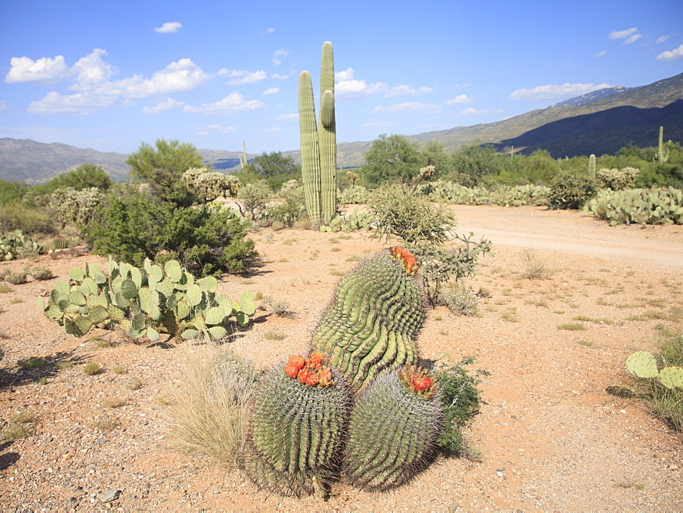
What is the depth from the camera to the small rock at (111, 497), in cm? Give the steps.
Edges: (99, 501), (122, 491)
Real span across the view: about 17.2 cm
Span in the image = sqrt((122 - 99)^2 + (501 - 491)^2) = 25 px
Focal length: about 430 px
Depth = focal length * real span / span in the image = 430 * 17.2 / 25 = 295.8 cm
